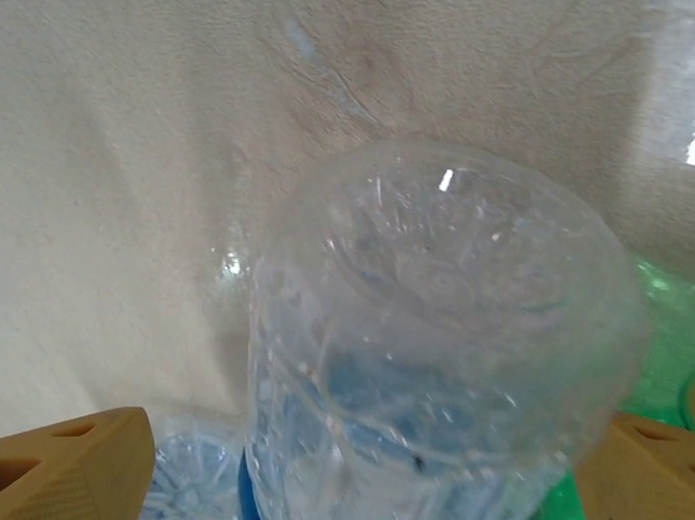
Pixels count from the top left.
The end effector reaches the bottle at x=449, y=319 with its fingertips after moving 0.018 m to the right, 0.014 m up and 0.017 m forward.
